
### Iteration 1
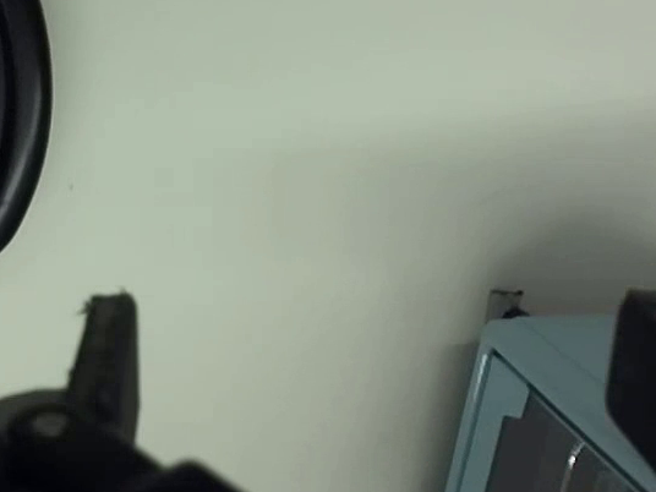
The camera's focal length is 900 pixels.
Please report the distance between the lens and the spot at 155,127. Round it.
Approximately 15 in
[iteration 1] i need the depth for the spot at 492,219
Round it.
Approximately 18 in

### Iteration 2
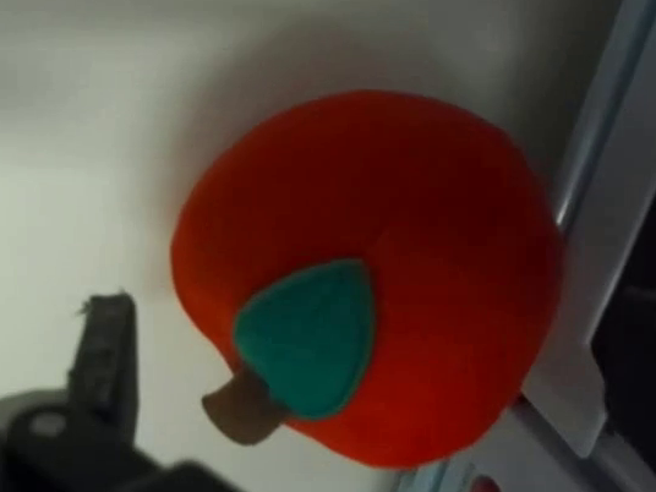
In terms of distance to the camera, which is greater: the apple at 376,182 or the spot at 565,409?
The spot at 565,409
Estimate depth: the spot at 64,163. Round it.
Approximately 8 in
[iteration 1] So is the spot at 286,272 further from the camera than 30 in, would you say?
No
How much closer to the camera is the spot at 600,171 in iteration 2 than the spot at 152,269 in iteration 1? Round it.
8 in
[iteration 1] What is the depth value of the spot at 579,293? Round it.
Approximately 20 in
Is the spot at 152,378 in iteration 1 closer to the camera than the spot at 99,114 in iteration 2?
No
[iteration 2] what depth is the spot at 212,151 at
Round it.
Approximately 9 in
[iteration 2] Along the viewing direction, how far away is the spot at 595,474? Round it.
Approximately 8 in
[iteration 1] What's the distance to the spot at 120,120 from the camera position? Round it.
Approximately 15 in
